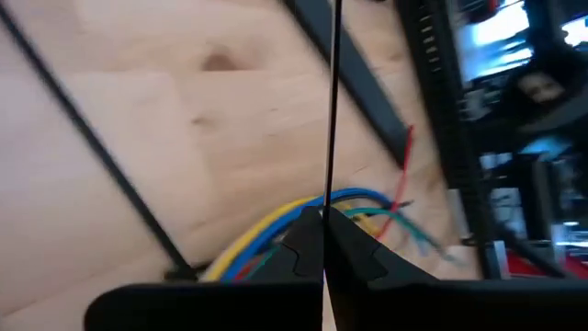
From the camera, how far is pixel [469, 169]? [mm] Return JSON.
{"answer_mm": 448}
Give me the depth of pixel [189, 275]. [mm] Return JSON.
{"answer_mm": 158}
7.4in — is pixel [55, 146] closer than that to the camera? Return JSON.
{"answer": true}
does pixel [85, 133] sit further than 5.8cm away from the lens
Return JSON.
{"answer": true}
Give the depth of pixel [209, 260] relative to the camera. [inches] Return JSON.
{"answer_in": 6.6}
